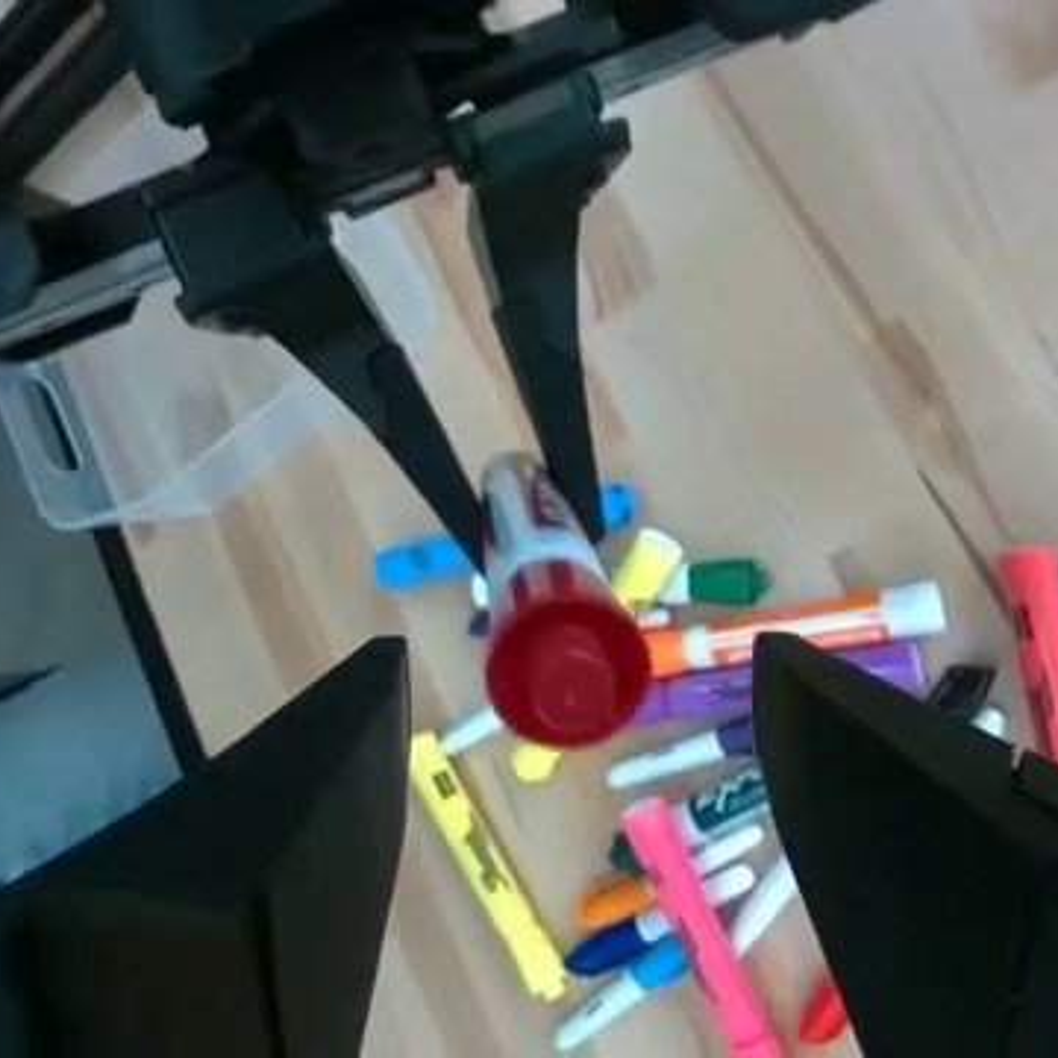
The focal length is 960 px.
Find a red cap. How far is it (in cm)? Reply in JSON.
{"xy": [565, 662], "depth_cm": 10.4}
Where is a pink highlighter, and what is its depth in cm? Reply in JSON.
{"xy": [650, 827], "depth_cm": 35.1}
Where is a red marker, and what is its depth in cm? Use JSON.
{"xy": [1030, 562], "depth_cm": 31.4}
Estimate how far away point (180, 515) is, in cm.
48.5
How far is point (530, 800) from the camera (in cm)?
40.9
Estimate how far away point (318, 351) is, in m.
0.175
